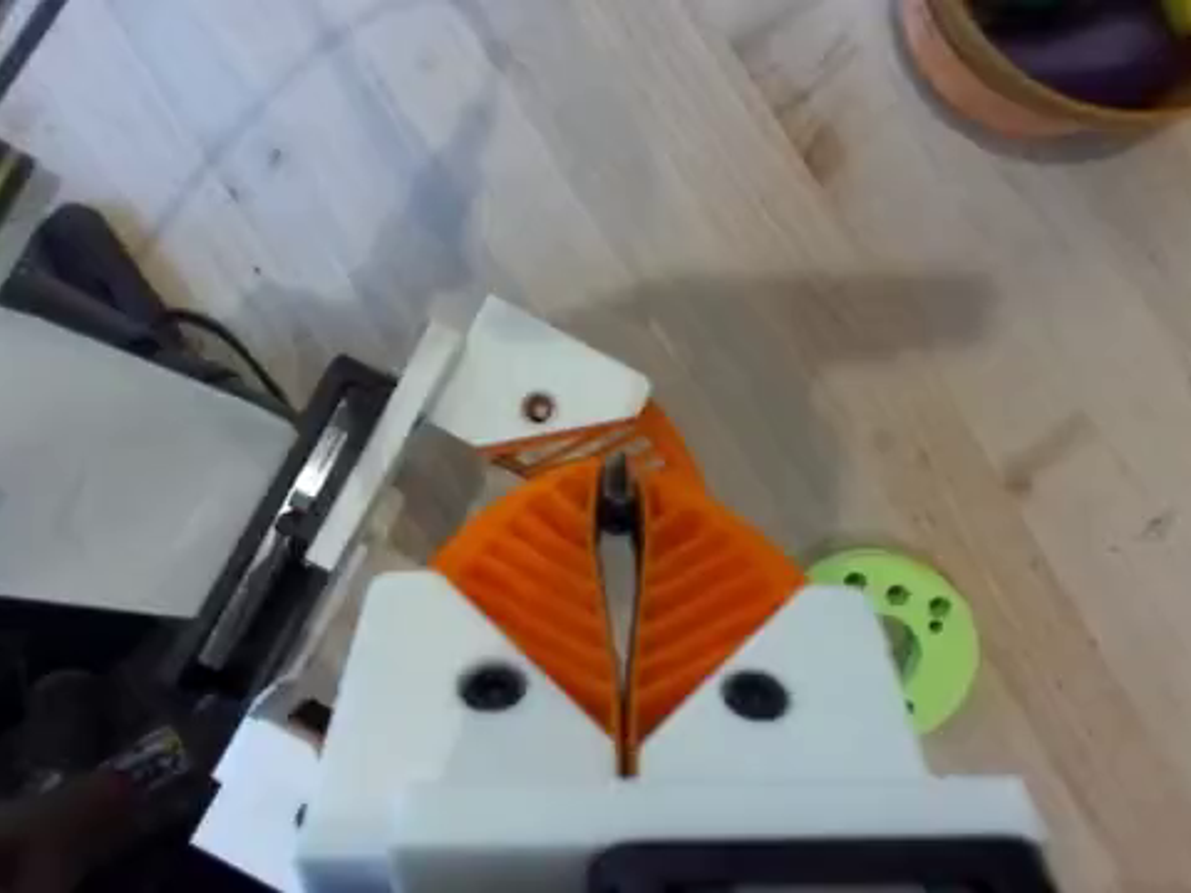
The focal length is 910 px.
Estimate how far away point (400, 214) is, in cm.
42.2
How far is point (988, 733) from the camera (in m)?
0.428
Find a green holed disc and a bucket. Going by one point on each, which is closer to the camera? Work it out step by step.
Green holed disc: at (924, 611), depth: about 40.5 cm
Bucket: at (986, 88), depth: about 32.4 cm
Comparison: 32.4 < 40.5
Closer to the camera: bucket
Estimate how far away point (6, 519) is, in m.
0.172
